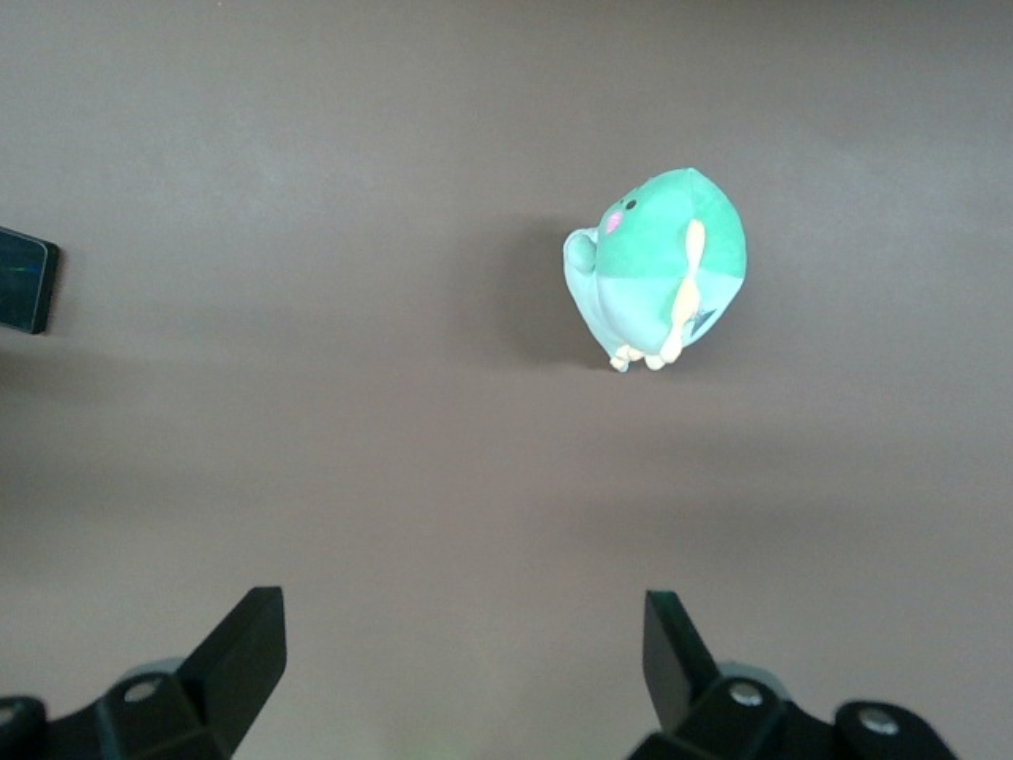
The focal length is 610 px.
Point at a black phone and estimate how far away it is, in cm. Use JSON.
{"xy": [29, 257], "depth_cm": 53.9}
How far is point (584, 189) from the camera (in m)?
0.560
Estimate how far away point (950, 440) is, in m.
0.604
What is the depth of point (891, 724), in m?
0.093
